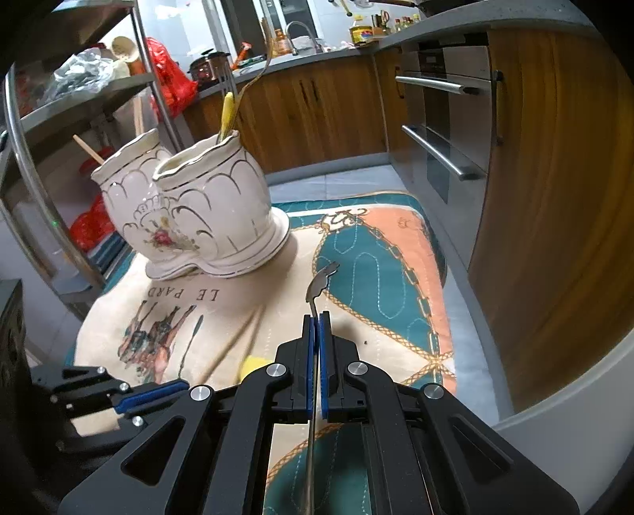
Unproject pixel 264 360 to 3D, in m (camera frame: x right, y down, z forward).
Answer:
(-0.034, 0.064, 0.147)

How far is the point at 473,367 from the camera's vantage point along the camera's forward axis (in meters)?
0.515

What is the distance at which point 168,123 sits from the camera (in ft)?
2.031

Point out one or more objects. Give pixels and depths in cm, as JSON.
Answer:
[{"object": "chopsticks", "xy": [234, 344], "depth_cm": 16.8}]

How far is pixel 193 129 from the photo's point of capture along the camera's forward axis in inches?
49.63

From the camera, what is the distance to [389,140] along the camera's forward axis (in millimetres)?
1292

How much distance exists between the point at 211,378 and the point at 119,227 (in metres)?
0.162

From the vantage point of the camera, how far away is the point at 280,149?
1.396 meters

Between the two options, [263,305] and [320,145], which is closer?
[263,305]

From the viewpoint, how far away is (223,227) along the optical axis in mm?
169

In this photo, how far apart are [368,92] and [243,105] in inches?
28.97

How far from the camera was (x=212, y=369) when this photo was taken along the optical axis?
0.508ft

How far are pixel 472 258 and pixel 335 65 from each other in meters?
1.213

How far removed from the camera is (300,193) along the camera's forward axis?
1.418m

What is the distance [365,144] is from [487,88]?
115.1 cm

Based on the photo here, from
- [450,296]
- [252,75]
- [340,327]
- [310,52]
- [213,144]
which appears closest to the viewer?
[340,327]

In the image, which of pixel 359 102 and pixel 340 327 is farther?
pixel 359 102

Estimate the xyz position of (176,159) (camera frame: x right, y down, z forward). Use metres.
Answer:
(-0.128, -0.092, 0.180)
